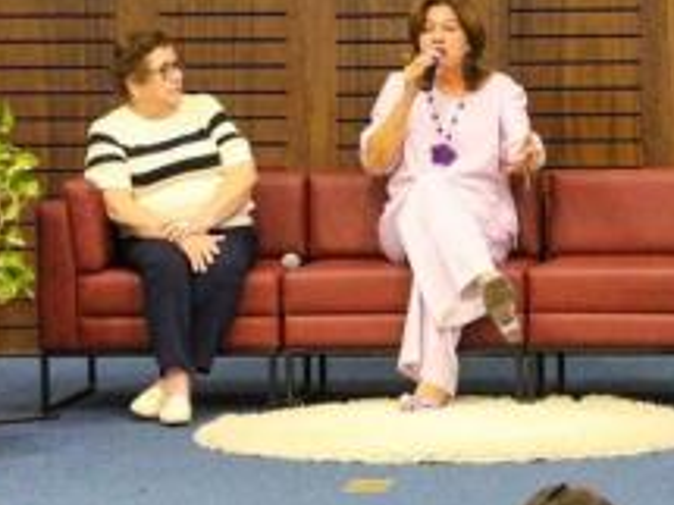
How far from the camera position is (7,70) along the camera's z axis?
32.3ft

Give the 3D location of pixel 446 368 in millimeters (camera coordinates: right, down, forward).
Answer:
(312, 330, 8170)

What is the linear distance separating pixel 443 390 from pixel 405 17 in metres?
1.89

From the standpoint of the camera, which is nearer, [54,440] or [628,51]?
[54,440]

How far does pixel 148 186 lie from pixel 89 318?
0.43 metres

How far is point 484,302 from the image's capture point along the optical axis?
321 inches

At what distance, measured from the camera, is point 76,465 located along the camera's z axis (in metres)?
7.41

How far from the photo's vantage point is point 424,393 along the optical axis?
26.8 ft

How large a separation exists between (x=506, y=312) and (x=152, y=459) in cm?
121

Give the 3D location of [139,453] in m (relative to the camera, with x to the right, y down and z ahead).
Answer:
(-0.51, 0.52, 7.60)

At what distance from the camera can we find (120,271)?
27.6 feet

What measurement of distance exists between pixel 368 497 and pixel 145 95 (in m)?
2.24

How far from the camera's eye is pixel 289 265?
8.47 meters

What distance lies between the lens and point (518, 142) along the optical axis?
849 centimetres

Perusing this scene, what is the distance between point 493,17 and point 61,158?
5.11 feet

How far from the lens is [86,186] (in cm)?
842

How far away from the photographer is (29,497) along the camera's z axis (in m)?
6.86

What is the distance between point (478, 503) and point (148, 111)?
2.43 metres

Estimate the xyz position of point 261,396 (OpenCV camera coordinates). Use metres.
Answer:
(-0.23, 0.44, 8.77)
